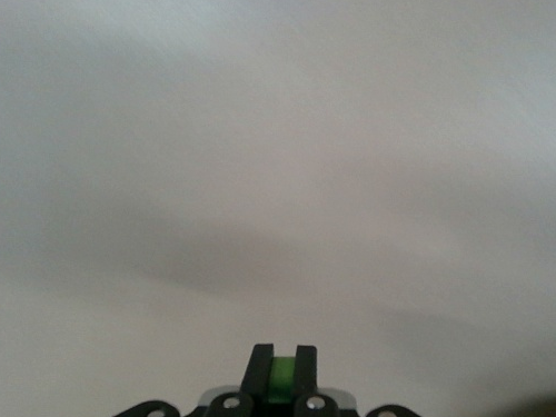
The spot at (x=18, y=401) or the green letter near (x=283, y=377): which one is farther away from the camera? spot at (x=18, y=401)
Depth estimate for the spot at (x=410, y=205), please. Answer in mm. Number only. 225
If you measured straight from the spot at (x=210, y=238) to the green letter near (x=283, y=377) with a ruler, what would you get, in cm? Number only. 12.4
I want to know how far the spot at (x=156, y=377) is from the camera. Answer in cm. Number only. 28.1
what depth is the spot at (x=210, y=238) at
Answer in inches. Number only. 9.8
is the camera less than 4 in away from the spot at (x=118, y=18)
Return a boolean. false
